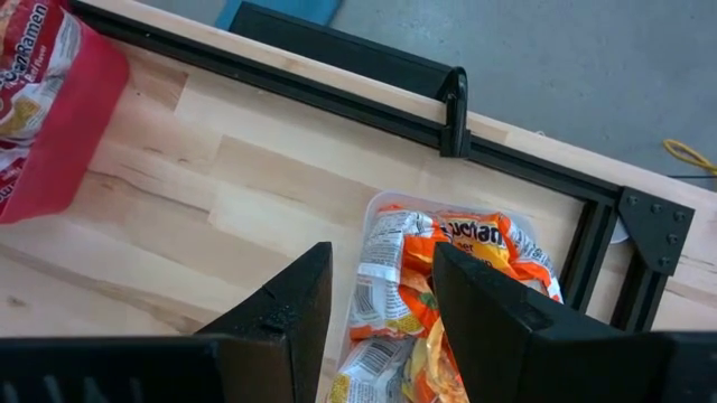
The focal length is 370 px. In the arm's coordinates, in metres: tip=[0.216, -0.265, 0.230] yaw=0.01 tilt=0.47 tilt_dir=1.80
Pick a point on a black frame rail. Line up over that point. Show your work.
Black frame rail: pixel (655, 218)
Spot straight below the gripper: (394, 250)
Gap right in the picture ≈ 0.221 m
Gap up in the picture ≈ 0.026 m
Picture right, in the arm's axes = (cos(yaw), sin(yaw)) = (cos(0.01), sin(0.01)) = (1.000, 0.010)
Picture up, in the arm's axes = (-sin(yaw), cos(yaw)) = (-0.010, 1.000)
Move = gap right × picture right + gap up × picture up = 0.221 × (1.000, 0.010) + 0.026 × (-0.010, 1.000) = (0.221, 0.028) m
New position = tip + move = (0.216, -0.265) + (0.221, 0.028) = (0.437, -0.237) m
Distance to move = √(0.221² + 0.028²) = 0.223 m
Lined up before the move (within 0.02 m)? 0.223 ≥ 0.02, so no
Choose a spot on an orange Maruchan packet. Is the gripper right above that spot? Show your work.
Orange Maruchan packet: pixel (382, 315)
Spot straight below the gripper: (394, 250)
Gap right in the picture ≈ -0.007 m
Gap up in the picture ≈ -0.041 m
Picture right, in the arm's axes = (cos(yaw), sin(yaw)) = (cos(0.01), sin(0.01)) = (1.000, 0.010)
Picture up, in the arm's axes = (-sin(yaw), cos(yaw)) = (-0.010, 1.000)
Move = gap right × picture right + gap up × picture up = -0.007 × (1.000, 0.010) + (-0.041) × (-0.010, 1.000) = (-0.007, -0.041) m
New position = tip + move = (0.216, -0.265) + (-0.007, -0.041) = (0.209, -0.306) m
Distance to move = √((-0.007)² + (-0.041)²) = 0.042 m
Lined up (within 0.02 m)? 0.042 ≥ 0.02, so no
